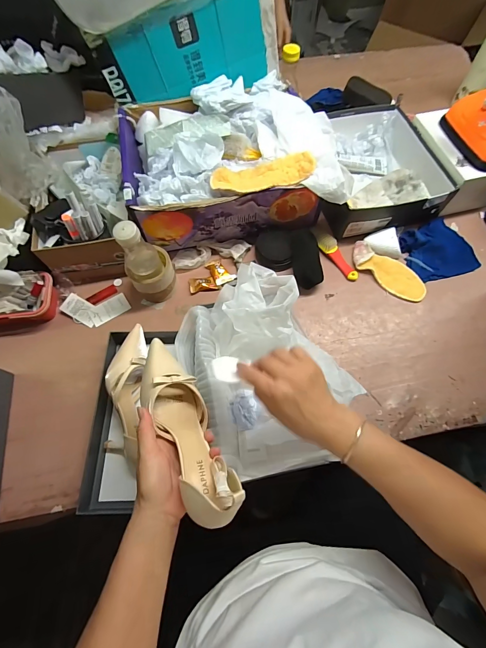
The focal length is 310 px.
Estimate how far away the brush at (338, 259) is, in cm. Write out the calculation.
Opposite edges: (319, 231), (352, 281)
Actual size across the view ~ 13.5 cm
Apparent size = sqrt((352 - 319)**2 + (281 - 231)**2) = 60 px
Distance from the camera = focal length * actual size / apparent size = 310 * 13.5 / 60 = 69.8 cm
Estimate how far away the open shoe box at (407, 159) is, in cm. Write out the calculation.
Opposite edges: (321, 201), (449, 201)
Actual size across the view ~ 30.4 cm
Apparent size = 449 - 321 = 128 px
Distance from the camera = focal length * actual size / apparent size = 310 * 30.4 / 128 = 73.6 cm
